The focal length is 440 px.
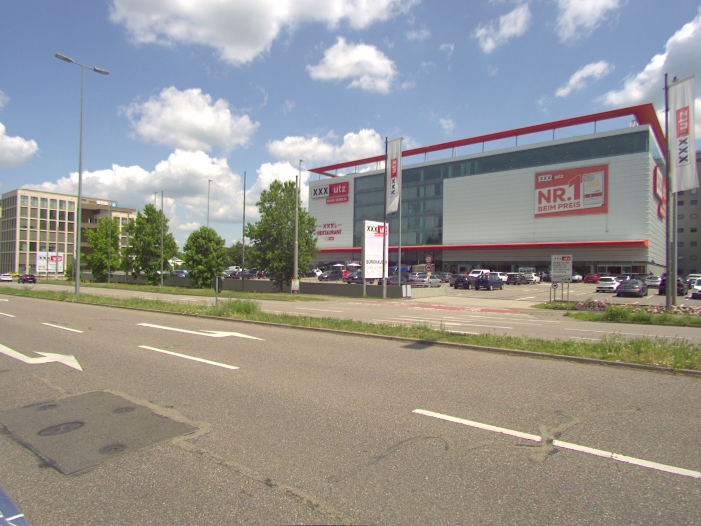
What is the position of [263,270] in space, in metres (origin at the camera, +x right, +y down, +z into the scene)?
(-7.98, 0.65, 39.57)

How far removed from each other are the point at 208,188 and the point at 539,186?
193 feet

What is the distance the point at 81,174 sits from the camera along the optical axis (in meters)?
22.2

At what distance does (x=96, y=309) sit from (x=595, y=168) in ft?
264

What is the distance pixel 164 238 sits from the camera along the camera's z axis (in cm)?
5649

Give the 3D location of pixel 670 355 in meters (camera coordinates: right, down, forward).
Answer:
(4.48, 1.27, 6.43)

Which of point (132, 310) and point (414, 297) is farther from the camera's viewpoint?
point (414, 297)

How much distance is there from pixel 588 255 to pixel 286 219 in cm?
5949

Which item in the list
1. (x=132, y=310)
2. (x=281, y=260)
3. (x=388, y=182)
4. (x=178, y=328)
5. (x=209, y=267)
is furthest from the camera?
(x=209, y=267)

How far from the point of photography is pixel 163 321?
1252 centimetres

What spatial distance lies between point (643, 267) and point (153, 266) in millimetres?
74294

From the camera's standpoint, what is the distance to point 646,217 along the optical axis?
71975 millimetres

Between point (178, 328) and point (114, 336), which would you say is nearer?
point (114, 336)

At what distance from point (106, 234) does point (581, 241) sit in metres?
75.5

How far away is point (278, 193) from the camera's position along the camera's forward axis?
129 ft

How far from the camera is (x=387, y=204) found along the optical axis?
31062 mm

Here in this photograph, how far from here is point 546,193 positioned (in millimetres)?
81023

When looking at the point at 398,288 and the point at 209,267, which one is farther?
the point at 209,267

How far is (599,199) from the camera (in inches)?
2989

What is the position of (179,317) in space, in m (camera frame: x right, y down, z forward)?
(-5.50, 1.70, 13.78)

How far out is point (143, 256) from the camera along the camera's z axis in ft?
179

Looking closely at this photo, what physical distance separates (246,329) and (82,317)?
24.6ft

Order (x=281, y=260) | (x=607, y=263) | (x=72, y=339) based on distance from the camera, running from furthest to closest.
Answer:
(x=607, y=263) → (x=281, y=260) → (x=72, y=339)
